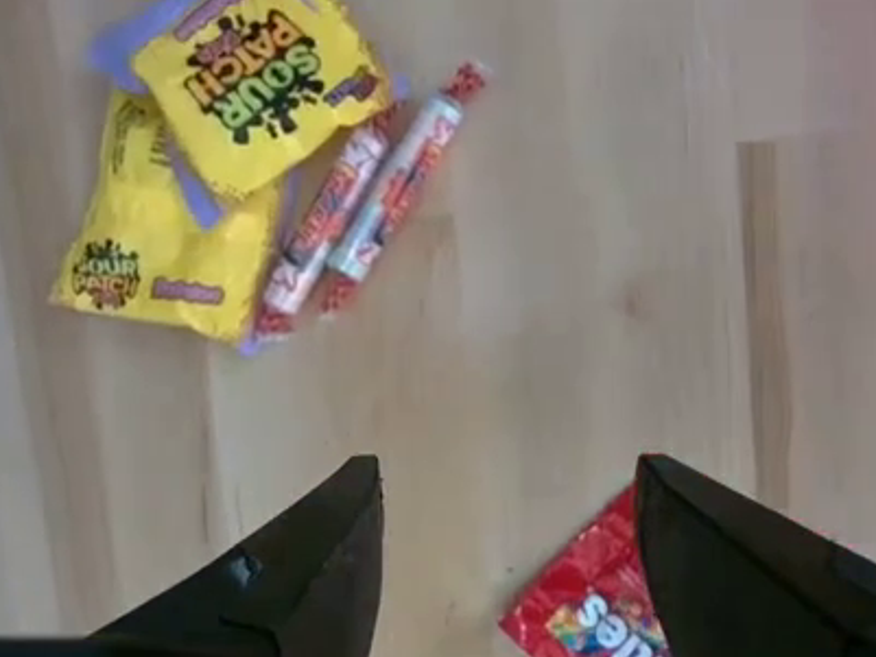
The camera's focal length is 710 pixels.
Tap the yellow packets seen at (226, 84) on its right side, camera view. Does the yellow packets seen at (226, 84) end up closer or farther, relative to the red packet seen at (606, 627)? farther
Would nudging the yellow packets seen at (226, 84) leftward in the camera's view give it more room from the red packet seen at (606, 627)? yes
